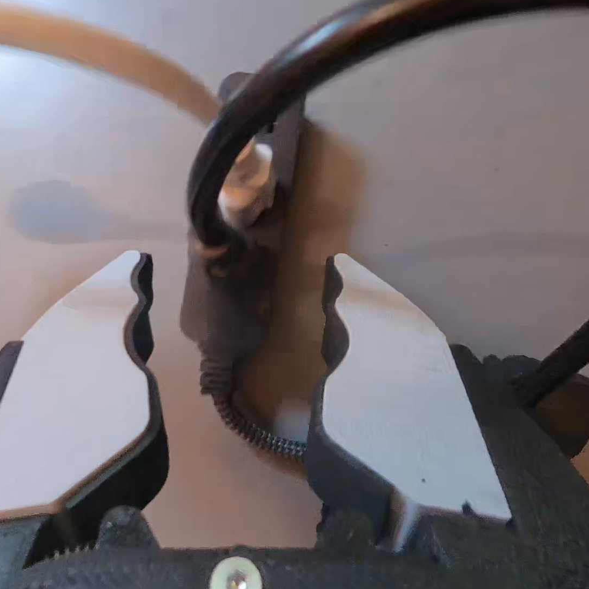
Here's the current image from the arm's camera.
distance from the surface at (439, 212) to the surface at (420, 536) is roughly 6.9 inches
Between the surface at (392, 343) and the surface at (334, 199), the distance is 5.1 inches.
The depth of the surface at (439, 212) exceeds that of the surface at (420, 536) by 6.0 inches.
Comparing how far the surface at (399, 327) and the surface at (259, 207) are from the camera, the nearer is the surface at (399, 327).
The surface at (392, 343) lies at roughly 3.8 inches from the camera.
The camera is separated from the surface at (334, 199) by 8.4 inches.
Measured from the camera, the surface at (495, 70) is 8.7 inches away.
